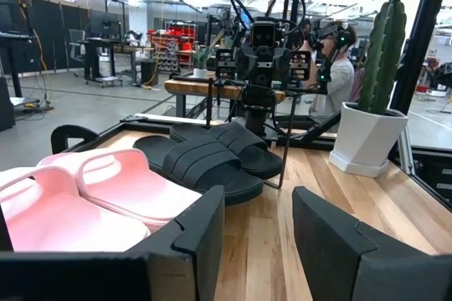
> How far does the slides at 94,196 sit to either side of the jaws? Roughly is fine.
left: 17 cm
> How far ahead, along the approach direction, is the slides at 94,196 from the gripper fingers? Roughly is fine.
16 cm
